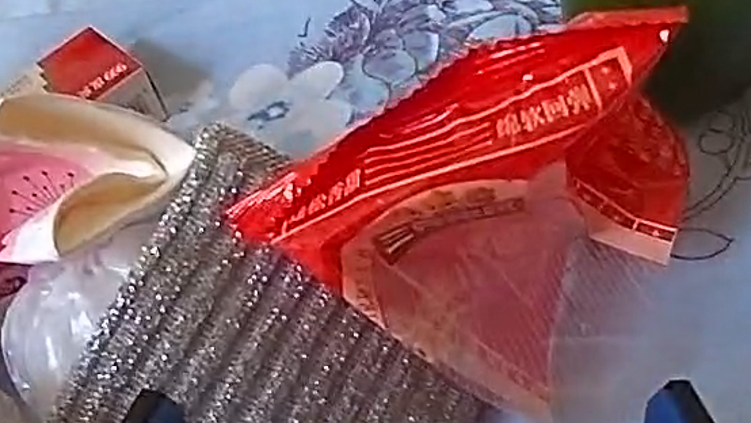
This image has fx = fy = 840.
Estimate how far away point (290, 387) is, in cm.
15.9
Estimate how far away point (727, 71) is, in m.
0.21
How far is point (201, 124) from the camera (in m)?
0.27
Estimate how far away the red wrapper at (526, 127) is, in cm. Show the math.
Real size: about 7.0 cm
Endpoints: (380, 325), (612, 14)
Size in the image = sqrt((612 - 380)^2 + (325 - 14)^2) = 388 px
Depth = focal length * real size / size in the image = 840 * 7.0 / 388 = 15.2 cm
